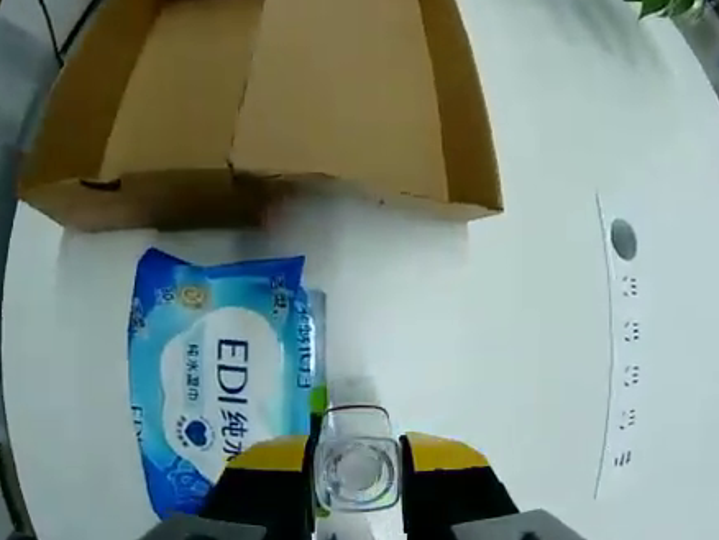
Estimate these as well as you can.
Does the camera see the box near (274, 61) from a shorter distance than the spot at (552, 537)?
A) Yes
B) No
B)
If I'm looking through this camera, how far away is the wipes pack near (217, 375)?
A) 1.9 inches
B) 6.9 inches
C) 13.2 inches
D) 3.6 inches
B)
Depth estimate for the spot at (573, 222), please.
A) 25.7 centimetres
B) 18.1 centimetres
A)
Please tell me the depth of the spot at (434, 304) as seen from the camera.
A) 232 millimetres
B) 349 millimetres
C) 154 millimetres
A)
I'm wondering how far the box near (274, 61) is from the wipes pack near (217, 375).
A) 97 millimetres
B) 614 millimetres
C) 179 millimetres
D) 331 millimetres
C)
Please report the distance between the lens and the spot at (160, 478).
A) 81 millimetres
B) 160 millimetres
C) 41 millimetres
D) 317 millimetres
B)
